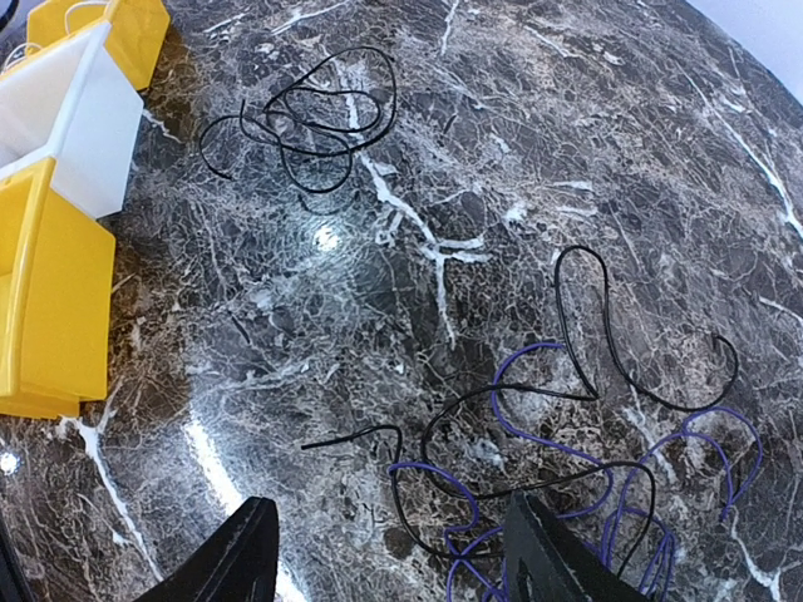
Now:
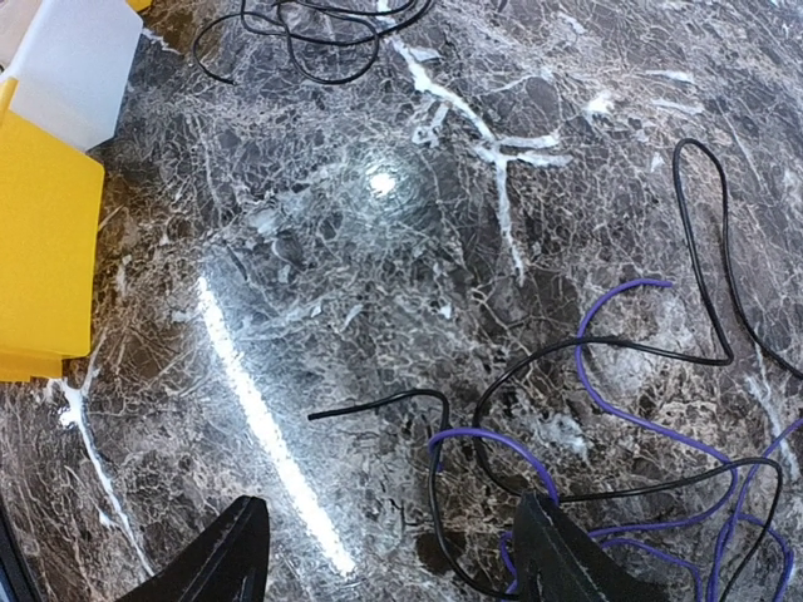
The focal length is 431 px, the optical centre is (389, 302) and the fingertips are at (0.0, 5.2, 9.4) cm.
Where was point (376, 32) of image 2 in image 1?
[348, 147]
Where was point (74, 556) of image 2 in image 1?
[83, 574]
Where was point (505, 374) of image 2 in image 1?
[442, 411]
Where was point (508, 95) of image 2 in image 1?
[447, 207]
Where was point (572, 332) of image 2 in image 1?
[489, 382]
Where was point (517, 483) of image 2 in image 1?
[454, 488]
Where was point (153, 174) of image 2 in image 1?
[163, 250]
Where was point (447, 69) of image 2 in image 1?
[402, 183]
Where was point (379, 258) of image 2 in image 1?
[351, 330]
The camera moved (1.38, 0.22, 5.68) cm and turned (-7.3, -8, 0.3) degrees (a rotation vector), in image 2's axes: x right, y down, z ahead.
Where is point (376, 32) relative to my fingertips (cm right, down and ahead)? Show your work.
Same point in image 1: (348, 147)
Lens distortion: too large to triangulate
Depth by eye ≈ 16.3 cm
Right of the camera ≈ -0.6 cm
Down from the camera ≈ -11.8 cm
Offset = (right, down, depth) − fingertips = (-0.6, -11.8, 16.3) − (0.0, 5.2, 9.4) = (-0.6, -17.0, 6.9) cm
Would the fingertips close on that exact spot? no
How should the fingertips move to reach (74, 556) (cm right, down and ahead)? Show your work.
Same point in image 1: (83, 574)
Lens distortion: significant, but it mostly cancels in the depth
Corrected for the turn = (83, 574) rotated by (7.3, 8, -0.3) degrees = (183, 486)
Parallax in x = 183 − 74 = 109 px
Pixels from centre = 183 − 389 = -206 px
Depth = (focal length × move right − pixels from centre × move ahead) ÷ parallax = (431 × 1.38 − (-206) × 5.68) ÷ 109 = (594.78 − (-1170.08)) ÷ 109 = 1764.86 ÷ 109 = 16.2 cm
Right of the camera ≈ -17.2 cm
Down from the camera ≈ 13.9 cm
Offset = (right, down, depth) − fingertips = (-17.2, 13.9, 16.2) − (0.0, 5.2, 9.4) = (-17.2, 8.7, 6.8) cm
Would the fingertips close on that exact spot? no
